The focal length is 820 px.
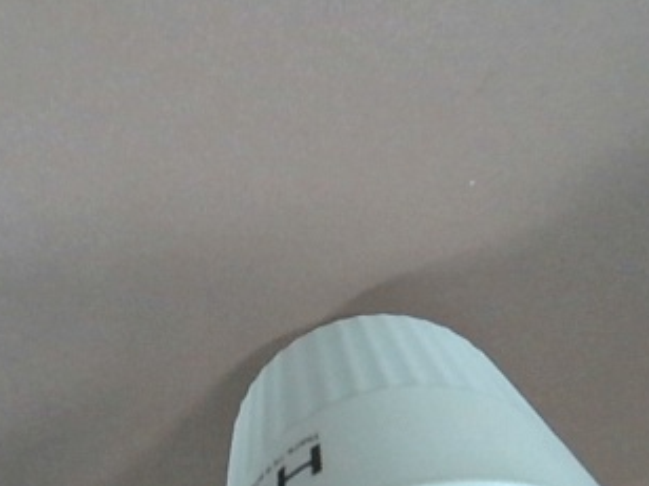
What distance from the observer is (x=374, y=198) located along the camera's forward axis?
222 mm

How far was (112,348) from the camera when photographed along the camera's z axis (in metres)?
0.222

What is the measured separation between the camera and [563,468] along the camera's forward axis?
0.136 metres

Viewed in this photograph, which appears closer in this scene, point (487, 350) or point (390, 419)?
point (390, 419)

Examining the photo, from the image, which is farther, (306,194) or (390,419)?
(306,194)

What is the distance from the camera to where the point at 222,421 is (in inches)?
8.94

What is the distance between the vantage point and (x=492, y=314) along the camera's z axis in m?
0.229

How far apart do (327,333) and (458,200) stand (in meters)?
0.052

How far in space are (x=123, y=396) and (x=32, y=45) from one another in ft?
0.316

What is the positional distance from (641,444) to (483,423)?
0.118 metres

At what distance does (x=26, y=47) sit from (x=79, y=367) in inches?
3.38

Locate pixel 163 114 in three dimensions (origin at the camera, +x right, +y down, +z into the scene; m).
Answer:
(-0.041, -0.033, 0.210)

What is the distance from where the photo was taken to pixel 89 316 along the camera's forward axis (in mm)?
220

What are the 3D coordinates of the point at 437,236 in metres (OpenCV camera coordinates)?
(0.030, -0.001, 0.224)

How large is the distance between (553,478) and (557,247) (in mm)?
109

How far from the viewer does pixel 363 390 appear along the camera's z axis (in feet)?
0.519

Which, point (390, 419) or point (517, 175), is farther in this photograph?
point (517, 175)

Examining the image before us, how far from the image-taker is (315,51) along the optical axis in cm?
21.3

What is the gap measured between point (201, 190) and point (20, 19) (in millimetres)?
61

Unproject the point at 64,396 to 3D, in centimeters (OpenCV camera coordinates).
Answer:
(-7.4, 4.4, 22.4)

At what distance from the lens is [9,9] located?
0.668ft
